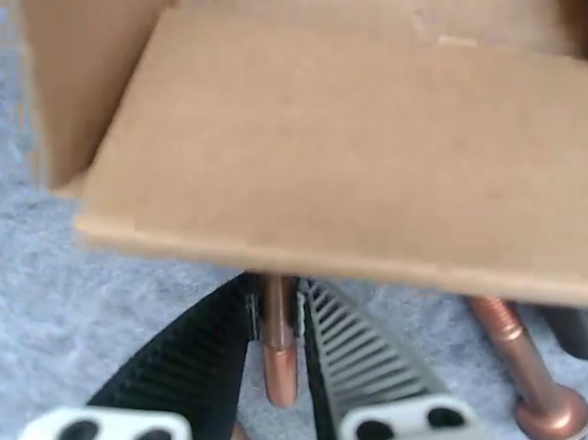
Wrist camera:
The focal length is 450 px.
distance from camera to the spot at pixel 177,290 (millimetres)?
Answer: 126 millimetres.
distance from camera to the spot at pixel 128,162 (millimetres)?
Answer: 58 millimetres.
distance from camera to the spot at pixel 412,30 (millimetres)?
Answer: 87 millimetres.
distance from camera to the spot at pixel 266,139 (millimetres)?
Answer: 63 millimetres.
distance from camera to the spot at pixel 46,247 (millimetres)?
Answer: 121 millimetres.
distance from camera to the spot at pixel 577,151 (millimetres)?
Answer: 69 millimetres.
